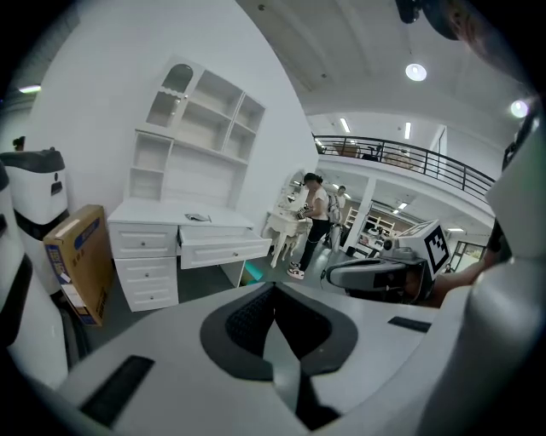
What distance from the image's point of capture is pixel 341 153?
13.099 feet

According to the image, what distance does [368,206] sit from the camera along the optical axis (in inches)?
128.72

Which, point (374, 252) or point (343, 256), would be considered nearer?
point (374, 252)

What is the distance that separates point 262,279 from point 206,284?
690 millimetres

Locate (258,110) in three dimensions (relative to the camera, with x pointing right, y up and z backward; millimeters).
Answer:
(-137, 1161, -1124)

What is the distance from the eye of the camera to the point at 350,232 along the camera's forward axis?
3.580 m

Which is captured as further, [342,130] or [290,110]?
[342,130]

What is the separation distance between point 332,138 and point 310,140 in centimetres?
296.5

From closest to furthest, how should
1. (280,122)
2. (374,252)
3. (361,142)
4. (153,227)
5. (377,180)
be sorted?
(153,227) < (280,122) < (374,252) < (377,180) < (361,142)

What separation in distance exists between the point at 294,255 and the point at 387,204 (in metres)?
5.128

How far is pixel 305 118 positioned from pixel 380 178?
2937 mm

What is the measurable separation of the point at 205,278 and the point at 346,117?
5.600 m

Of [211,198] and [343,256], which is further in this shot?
[343,256]

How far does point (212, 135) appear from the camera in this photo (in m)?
1.082

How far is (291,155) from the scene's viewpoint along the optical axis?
192.0cm

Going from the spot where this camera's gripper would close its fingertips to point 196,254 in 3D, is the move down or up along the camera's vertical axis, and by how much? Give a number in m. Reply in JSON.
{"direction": "down", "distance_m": 0.121}

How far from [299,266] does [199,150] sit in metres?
1.998

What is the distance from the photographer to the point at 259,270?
1730 millimetres

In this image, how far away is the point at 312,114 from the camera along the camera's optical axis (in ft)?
11.679

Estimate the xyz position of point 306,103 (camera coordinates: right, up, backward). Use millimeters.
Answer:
(1077, 3607, -3128)

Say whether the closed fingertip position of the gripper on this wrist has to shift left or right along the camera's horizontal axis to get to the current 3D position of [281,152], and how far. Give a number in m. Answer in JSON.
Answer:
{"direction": "right", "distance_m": 0.126}

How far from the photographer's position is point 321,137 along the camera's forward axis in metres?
4.289

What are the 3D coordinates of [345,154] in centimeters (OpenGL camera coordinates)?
(260.4, 232.2, -396.0)

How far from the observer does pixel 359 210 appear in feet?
11.278

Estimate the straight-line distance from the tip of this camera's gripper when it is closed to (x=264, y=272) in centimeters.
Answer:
175.9

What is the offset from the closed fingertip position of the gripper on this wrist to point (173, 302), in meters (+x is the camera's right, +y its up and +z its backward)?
(-0.789, -0.611, -0.663)

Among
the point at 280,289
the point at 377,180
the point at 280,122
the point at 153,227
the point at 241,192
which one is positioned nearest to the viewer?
the point at 280,289
